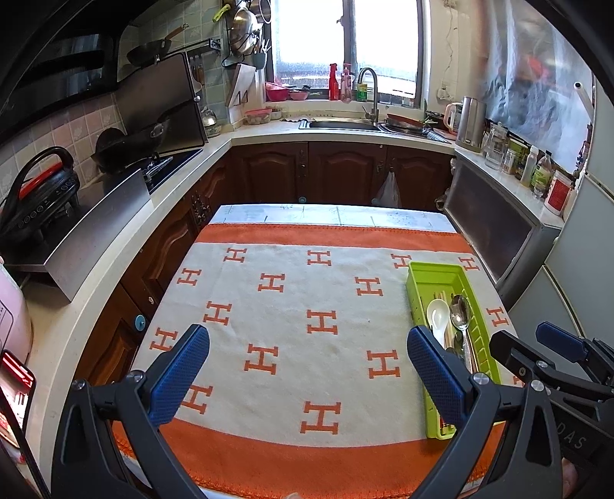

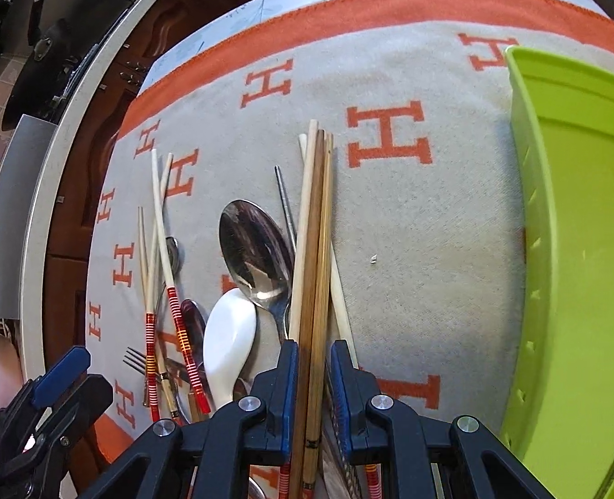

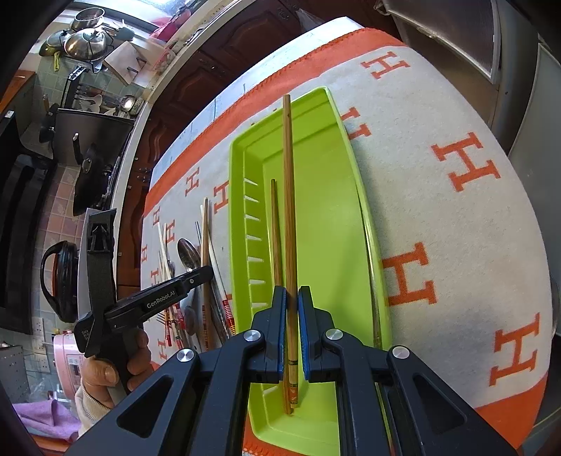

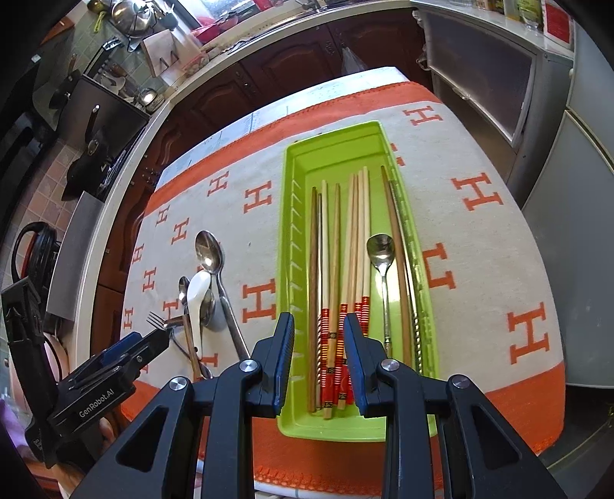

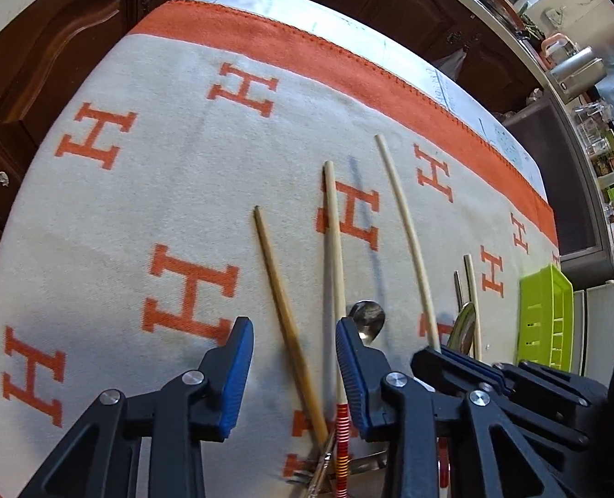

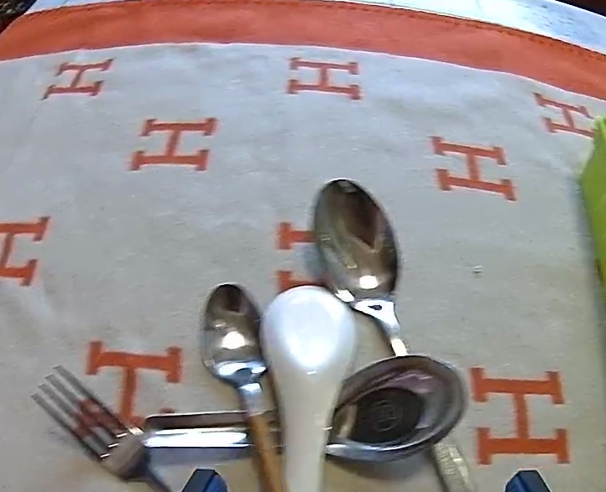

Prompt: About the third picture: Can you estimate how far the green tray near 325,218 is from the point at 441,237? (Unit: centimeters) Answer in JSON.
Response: {"result_cm": 9.8}

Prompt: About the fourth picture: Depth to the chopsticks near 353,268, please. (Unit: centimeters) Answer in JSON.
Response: {"result_cm": 21.8}

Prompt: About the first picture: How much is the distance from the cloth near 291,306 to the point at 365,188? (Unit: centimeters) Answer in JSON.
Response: {"result_cm": 89.8}

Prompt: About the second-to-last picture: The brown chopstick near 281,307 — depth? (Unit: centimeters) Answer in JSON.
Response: {"result_cm": 14.9}

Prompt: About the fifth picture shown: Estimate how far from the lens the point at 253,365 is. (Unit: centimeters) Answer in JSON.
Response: {"result_cm": 13.8}

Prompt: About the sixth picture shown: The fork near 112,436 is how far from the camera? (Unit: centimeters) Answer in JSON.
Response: {"result_cm": 20.0}

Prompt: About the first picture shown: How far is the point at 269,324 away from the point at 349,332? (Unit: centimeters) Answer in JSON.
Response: {"result_cm": 12.8}

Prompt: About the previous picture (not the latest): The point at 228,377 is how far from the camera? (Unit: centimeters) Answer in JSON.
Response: {"result_cm": 7.9}

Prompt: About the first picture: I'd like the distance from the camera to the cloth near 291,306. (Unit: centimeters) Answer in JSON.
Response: {"result_cm": 38.9}

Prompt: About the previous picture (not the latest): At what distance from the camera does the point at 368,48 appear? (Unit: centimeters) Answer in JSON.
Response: {"result_cm": 26.5}

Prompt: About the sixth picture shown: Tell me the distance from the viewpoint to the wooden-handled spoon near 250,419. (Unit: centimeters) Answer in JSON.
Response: {"result_cm": 19.5}

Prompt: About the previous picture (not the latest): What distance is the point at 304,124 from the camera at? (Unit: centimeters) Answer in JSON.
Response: {"result_cm": 18.9}

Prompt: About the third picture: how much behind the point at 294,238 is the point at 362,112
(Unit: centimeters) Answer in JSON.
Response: {"result_cm": 5.0}

